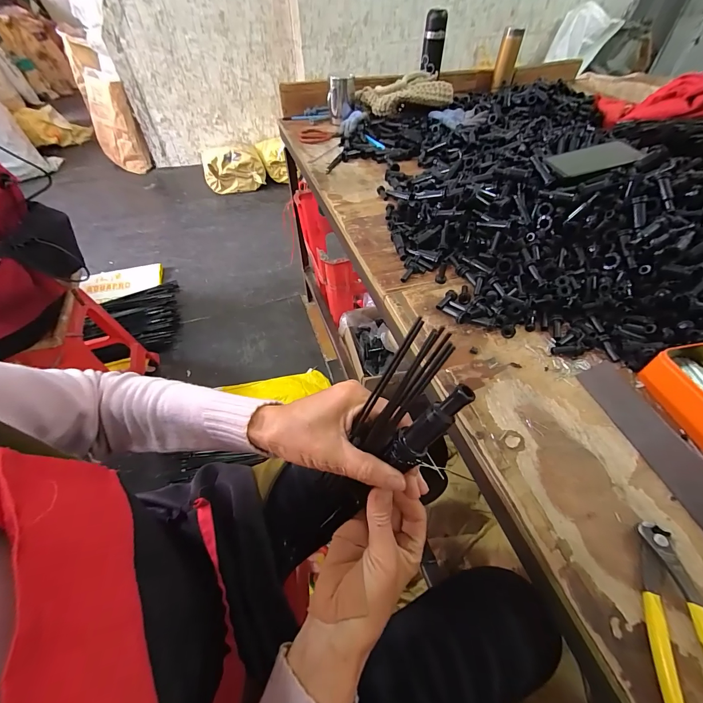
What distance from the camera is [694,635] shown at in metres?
0.27

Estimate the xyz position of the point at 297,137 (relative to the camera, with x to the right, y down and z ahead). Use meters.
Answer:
(-0.156, -0.619, 0.971)

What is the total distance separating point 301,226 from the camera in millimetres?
1176

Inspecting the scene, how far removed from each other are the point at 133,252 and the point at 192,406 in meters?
1.84

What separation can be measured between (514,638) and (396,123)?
1.09 m

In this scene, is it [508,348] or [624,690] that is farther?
[508,348]

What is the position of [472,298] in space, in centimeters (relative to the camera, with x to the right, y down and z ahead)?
(18.4, -8.1, 50.9)

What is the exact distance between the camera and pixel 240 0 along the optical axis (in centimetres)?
191.7

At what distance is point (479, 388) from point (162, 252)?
1869 mm

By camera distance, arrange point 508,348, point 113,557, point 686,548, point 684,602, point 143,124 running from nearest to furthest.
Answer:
point 113,557 < point 684,602 < point 686,548 < point 508,348 < point 143,124

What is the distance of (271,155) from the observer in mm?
2121

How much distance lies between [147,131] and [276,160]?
863 millimetres

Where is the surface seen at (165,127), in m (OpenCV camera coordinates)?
(-1.197, -1.441, 2.161)

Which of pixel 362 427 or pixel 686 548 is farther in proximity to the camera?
pixel 686 548

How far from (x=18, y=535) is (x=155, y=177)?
2684mm

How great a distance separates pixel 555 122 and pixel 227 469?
3.420 feet

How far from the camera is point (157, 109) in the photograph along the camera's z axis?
2.15 meters

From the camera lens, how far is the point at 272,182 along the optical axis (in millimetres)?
2205

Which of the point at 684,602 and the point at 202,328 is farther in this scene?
the point at 202,328

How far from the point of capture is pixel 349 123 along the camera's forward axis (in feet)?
3.13

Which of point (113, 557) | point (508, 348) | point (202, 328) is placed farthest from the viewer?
point (202, 328)

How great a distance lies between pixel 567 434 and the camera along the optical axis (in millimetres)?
379

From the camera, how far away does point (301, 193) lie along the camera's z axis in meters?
1.13
